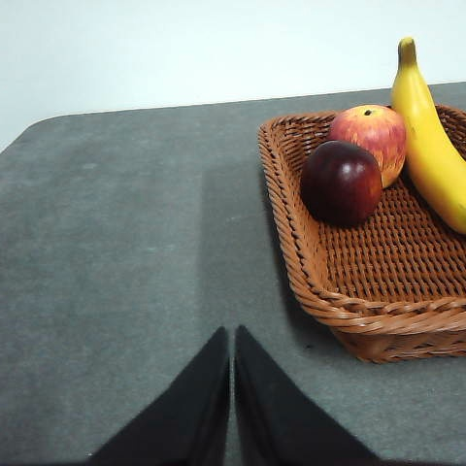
Sweeping your eyes across this photo in one direction, from which side, right or left, should you start so that the yellow banana near x=465, y=201 is seen before the dark red-purple round fruit near x=340, y=177? Answer: Right.
Sliding the red apple near x=373, y=126 straight sideways in the image until it meets the yellow banana near x=465, y=201, which direction would it travel: right or left? Answer: Right.
If an object sitting exactly at the photo's centre swapped places with the woven brown wicker basket near x=401, y=286, which way would that object move, left or right? Answer: Right.
